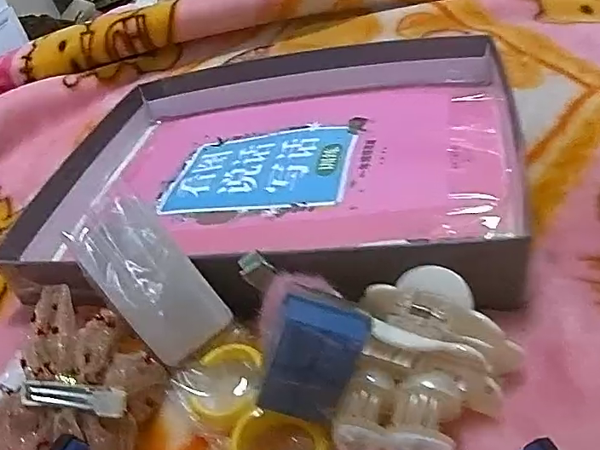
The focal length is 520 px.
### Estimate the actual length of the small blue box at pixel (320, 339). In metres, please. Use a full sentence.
The real-world length of the small blue box at pixel (320, 339) comes to approximately 0.046 metres.

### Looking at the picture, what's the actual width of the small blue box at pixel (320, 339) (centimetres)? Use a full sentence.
The small blue box at pixel (320, 339) is approximately 2.9 centimetres in width.

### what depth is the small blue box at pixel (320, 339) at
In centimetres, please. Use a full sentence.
Looking through the camera, the small blue box at pixel (320, 339) is about 17.7 centimetres away.

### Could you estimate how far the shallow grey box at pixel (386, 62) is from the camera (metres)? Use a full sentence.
The distance between the lens and the shallow grey box at pixel (386, 62) is 0.368 metres.

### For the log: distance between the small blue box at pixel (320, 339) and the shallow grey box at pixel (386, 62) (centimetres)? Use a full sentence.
In the real scene, the small blue box at pixel (320, 339) and the shallow grey box at pixel (386, 62) are separated by 27.9 centimetres, point to point.

